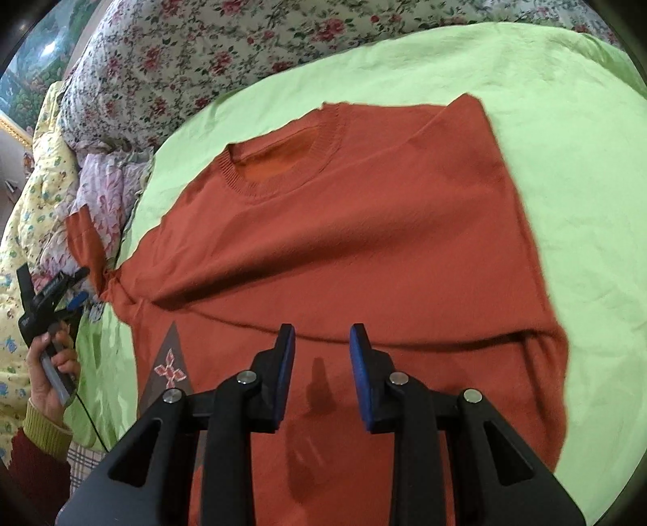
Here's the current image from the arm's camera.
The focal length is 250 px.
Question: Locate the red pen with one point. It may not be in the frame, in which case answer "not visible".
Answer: not visible

Question: Where in the image do you see an orange-red knit sweater, and how far from the camera (in cm)? It may not be in the frame, in which case answer "not visible".
Answer: (344, 227), 19.2 cm

